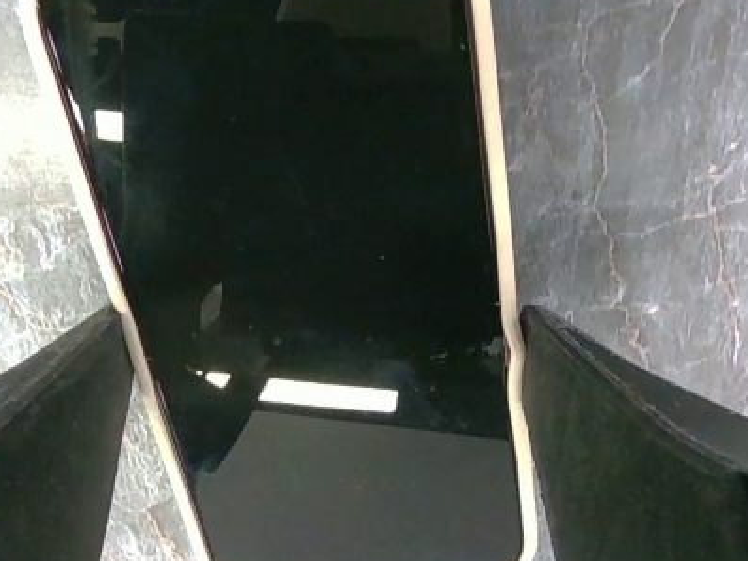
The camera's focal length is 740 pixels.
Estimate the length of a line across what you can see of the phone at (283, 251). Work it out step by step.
Actual size ≈ 7.6 cm
Edge pixels: (108, 283), (507, 212)
Size in pixels = √((507 - 108)² + (283 - 212)²) = 405 px
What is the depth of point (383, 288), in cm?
14.1
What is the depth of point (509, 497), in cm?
15.8
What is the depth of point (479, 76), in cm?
12.8
